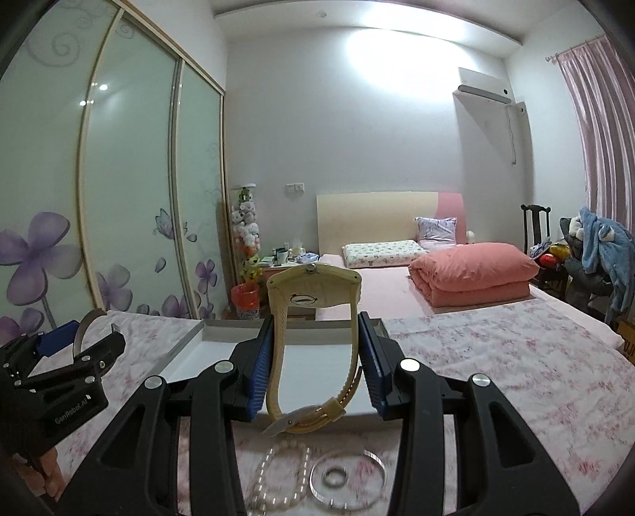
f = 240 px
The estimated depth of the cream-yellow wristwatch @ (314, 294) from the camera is 13.0 centimeters.
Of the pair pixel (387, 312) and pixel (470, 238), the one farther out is pixel (470, 238).
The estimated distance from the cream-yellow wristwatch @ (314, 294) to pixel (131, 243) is 134.5 centimeters.
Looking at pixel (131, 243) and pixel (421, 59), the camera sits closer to pixel (131, 243).
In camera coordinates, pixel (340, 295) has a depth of 12.9 centimeters.
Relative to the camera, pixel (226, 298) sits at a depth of 220.2 centimeters.
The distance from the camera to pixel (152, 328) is 44.5 centimeters.
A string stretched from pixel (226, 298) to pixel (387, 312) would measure 160.8 centimeters.
